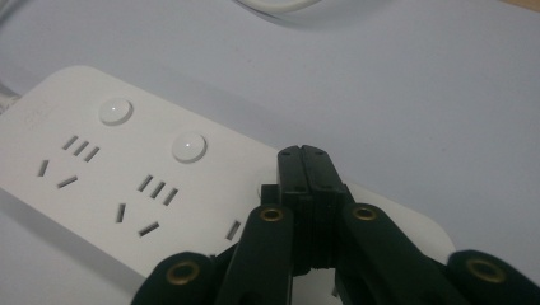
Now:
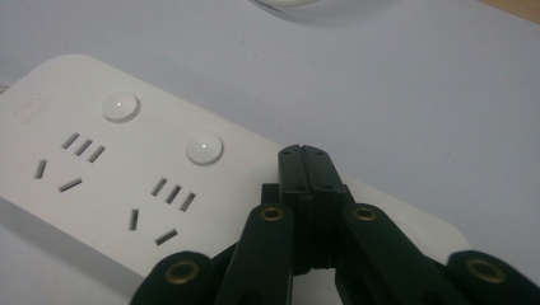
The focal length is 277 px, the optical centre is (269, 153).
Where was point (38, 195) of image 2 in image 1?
[39, 191]
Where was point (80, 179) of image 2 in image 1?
[76, 177]
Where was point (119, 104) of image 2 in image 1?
[113, 109]
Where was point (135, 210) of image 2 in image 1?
[123, 204]
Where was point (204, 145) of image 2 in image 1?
[188, 144]
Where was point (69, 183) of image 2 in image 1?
[66, 180]
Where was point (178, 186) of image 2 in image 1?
[163, 182]
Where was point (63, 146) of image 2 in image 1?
[63, 147]
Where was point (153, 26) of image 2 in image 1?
[156, 37]
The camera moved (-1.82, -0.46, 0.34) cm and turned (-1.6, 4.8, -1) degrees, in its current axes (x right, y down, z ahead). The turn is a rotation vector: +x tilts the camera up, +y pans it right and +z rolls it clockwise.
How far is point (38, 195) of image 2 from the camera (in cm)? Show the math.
Same point in image 1: (39, 191)
Lens distortion: small
Without the rotation = (39, 191) rotated by (1.6, -4.8, 1) degrees = (-3, 181)
Disparity in x = -3 - 38 = -41 px
Pixels from centre = -3 - 269 = -272 px
Depth = (focal length * move right - pixels from centre * move ahead) / disparity = (277 * (-1.82) - (-272) * 0.34) / (-41) = (-504.14 - (-92.48)) / (-41) = -411.66 / (-41) = 10.0 cm
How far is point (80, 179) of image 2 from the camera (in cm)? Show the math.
Same point in image 1: (76, 177)
Lens distortion: small
Without the rotation = (76, 177) rotated by (1.6, -4.8, 1) degrees = (39, 167)
Disparity in x = 39 - 80 = -41 px
Pixels from centre = 39 - 269 = -230 px
Depth = (focal length * move right - pixels from centre * move ahead) / disparity = (277 * (-1.82) - (-230) * 0.34) / (-41) = (-504.14 - (-78.2)) / (-41) = -425.94 / (-41) = 10.4 cm
